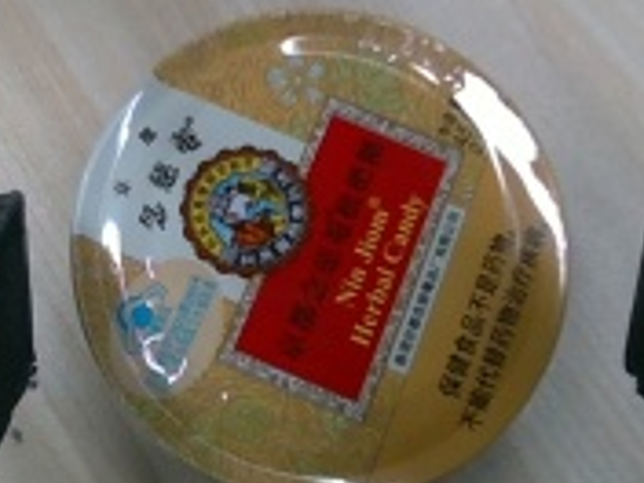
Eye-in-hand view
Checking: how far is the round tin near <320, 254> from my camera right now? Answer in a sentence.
The scene depth at the round tin near <320, 254> is 11.1 centimeters.
